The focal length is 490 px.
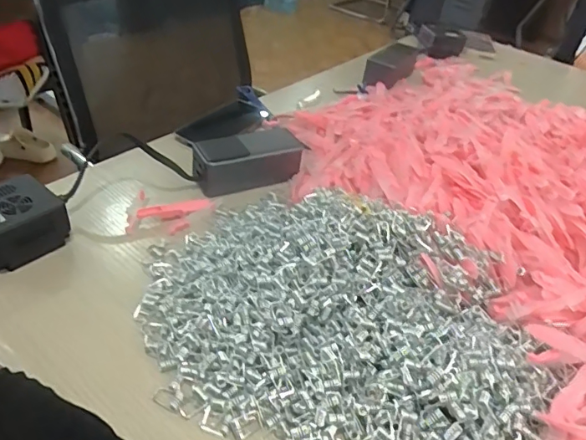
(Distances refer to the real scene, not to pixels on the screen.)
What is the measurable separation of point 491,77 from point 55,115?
5.769 ft

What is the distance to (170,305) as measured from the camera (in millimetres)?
432

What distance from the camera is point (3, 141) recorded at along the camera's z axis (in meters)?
1.616

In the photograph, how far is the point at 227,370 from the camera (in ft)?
1.266

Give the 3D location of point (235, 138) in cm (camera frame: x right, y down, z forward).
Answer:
(-6.9, -9.7, 58.6)

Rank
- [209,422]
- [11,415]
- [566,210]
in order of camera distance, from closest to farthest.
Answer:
1. [11,415]
2. [209,422]
3. [566,210]

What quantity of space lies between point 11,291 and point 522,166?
0.551 m

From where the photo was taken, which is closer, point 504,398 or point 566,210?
point 504,398

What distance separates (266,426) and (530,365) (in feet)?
0.690

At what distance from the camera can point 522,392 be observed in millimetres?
377

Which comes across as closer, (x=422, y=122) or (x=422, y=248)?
(x=422, y=248)

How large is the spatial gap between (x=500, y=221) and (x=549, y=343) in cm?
14.6

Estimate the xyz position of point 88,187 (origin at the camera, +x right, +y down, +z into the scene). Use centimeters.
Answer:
(-23.2, -3.6, 54.6)

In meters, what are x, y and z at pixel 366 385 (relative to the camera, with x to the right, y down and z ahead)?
(0.056, 0.127, 0.382)

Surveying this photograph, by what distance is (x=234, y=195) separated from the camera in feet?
1.888

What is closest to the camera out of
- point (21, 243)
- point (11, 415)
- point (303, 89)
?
point (11, 415)

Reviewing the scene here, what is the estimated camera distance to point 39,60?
122.6cm

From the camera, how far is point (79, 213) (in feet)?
1.712

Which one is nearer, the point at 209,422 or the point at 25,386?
the point at 25,386

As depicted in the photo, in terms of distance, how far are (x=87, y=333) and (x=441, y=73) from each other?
0.749 meters

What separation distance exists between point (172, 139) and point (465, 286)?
412 mm

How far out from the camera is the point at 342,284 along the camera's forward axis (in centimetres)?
44.4

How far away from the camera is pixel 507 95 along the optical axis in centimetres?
84.5
